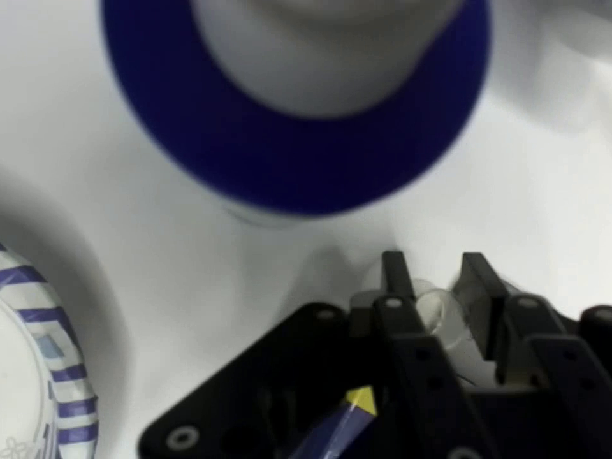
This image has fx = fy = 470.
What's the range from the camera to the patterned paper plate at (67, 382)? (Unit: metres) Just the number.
0.153

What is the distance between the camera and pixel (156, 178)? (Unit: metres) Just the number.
0.190

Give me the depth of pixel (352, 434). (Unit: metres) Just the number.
0.153

